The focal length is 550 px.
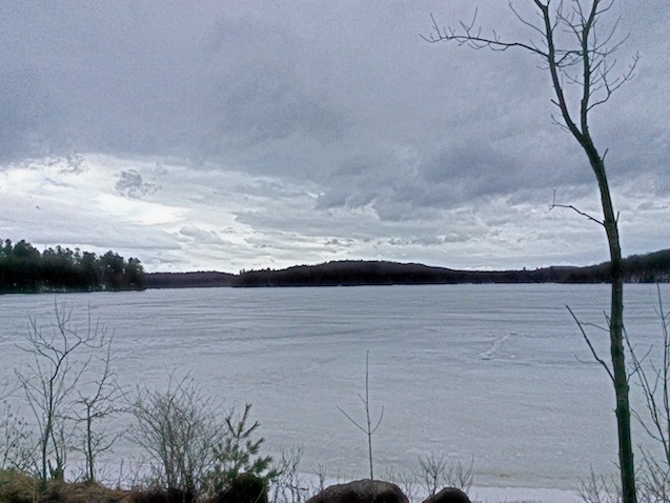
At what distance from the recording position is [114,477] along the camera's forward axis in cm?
644

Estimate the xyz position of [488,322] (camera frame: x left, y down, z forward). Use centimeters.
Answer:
(-714, 331, 2579)

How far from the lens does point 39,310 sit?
1408 inches

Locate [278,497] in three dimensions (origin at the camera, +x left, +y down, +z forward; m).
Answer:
(0.55, 2.37, 5.34)

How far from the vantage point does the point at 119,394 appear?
10526 mm

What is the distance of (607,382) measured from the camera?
12224 mm

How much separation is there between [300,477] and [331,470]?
62 cm

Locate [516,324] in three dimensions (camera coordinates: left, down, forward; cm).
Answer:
(-798, 322, 2435)

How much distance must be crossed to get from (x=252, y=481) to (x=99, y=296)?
76.6 meters

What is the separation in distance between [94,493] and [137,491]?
41 centimetres

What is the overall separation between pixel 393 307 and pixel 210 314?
506 inches

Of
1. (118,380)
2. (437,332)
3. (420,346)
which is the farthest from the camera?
(437,332)

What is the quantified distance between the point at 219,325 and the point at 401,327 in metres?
8.78

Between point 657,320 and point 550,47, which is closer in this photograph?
point 550,47

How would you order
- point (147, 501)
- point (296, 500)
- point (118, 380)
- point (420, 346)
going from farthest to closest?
point (420, 346) → point (118, 380) → point (296, 500) → point (147, 501)

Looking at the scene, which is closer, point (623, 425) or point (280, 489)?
point (623, 425)

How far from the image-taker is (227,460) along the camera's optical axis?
4.20 metres

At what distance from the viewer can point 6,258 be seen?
75.1m

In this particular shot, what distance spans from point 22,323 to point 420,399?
22607 mm

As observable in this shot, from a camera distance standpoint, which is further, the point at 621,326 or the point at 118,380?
the point at 118,380

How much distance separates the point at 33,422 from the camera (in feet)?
29.7

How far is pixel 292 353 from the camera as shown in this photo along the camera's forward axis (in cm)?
1629

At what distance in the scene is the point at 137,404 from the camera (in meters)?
4.62
